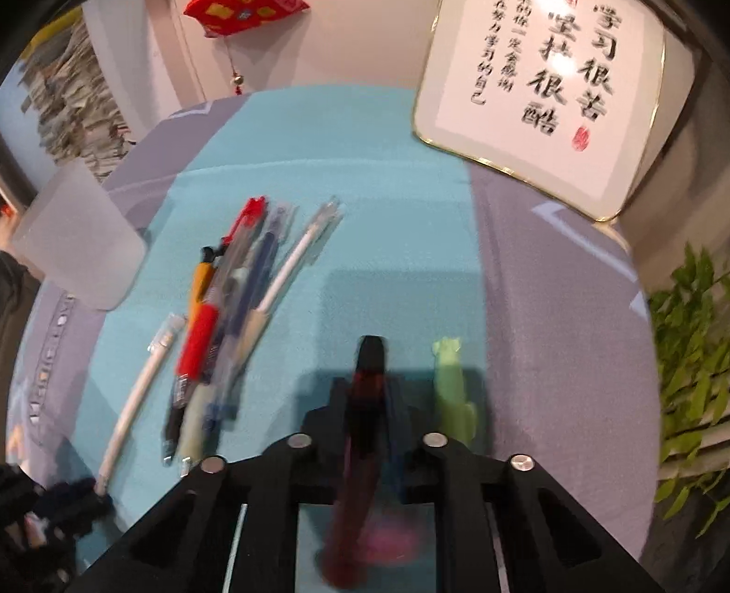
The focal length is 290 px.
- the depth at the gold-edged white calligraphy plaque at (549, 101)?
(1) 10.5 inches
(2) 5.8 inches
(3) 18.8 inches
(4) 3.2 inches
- (2) 5.8 inches
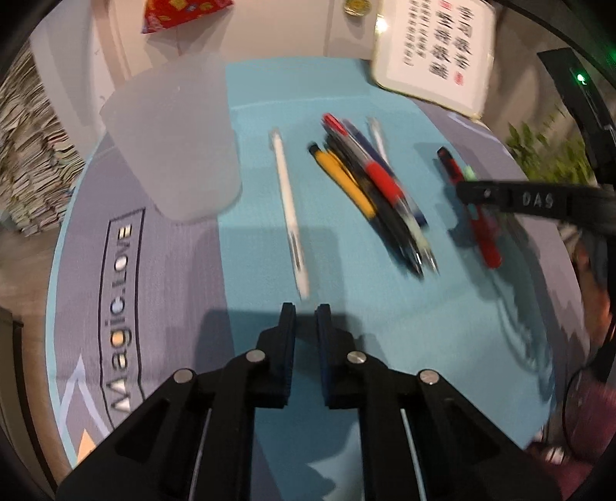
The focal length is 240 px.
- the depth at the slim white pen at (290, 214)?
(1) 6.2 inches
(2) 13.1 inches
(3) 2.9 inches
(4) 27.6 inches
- (1) 6.2 inches
